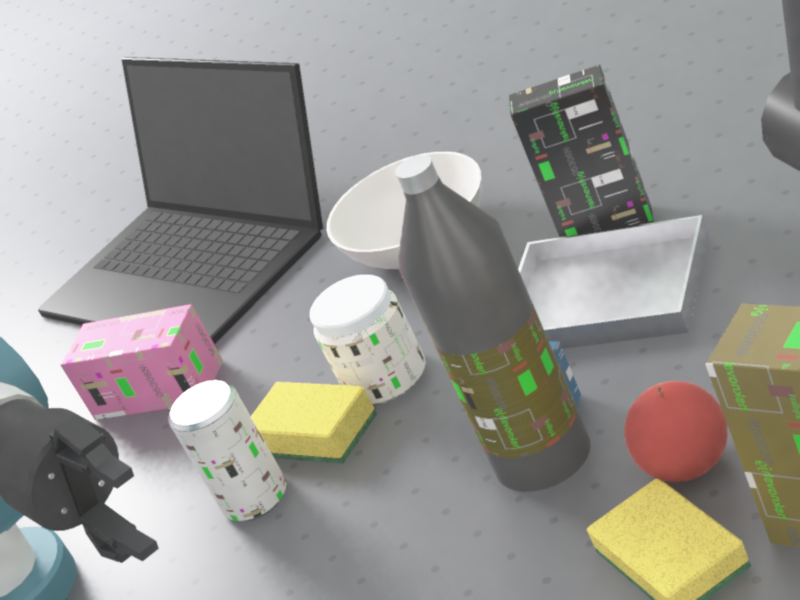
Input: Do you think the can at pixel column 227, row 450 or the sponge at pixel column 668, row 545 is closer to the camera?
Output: That's the sponge.
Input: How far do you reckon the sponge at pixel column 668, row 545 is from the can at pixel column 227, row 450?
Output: Close to 0.42 metres.
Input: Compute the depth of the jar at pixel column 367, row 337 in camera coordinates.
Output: 1.59 metres, roughly.
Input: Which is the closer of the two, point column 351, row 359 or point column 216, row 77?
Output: Point column 351, row 359 is in front.
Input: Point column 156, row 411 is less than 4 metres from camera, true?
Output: Yes
